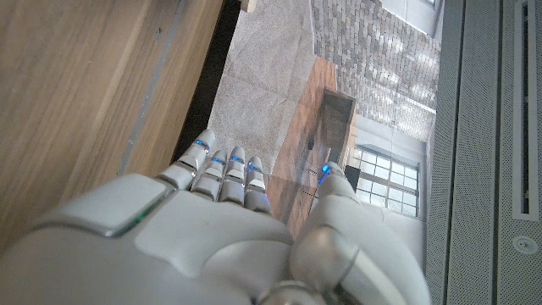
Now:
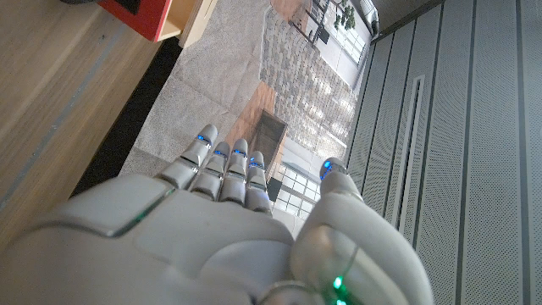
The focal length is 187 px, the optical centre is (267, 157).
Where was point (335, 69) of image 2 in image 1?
[404, 18]
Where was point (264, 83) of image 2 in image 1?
[321, 57]
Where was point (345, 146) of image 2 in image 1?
[433, 111]
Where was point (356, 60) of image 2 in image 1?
[431, 0]
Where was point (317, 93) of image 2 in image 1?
[385, 54]
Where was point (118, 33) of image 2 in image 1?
[172, 27]
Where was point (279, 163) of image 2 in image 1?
[353, 147]
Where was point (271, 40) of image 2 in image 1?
[320, 6]
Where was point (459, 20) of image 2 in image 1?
out of view
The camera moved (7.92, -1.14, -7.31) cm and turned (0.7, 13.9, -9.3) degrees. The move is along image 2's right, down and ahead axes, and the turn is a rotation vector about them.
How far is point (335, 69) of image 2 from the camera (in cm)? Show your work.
Match in image 1: (404, 18)
Lens distortion: small, but non-square pixels can throw off triangulation
Estimated depth ≈ 92.6 cm
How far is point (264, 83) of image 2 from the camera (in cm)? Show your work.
Match in image 1: (321, 57)
Lens distortion: small, but non-square pixels can throw off triangulation
Estimated depth ≈ 71.9 cm
